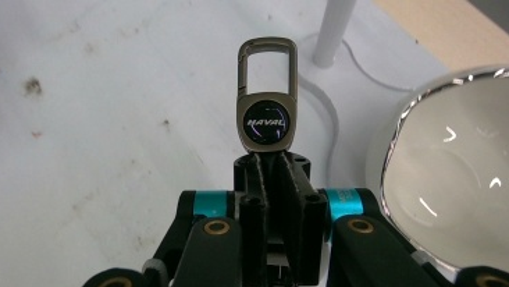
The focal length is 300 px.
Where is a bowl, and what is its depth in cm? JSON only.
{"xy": [462, 167], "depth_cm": 24.3}
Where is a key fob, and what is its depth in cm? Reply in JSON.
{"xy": [266, 105], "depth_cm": 10.6}
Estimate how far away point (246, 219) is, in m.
0.079
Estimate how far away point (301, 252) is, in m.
0.080
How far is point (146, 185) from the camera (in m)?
0.287
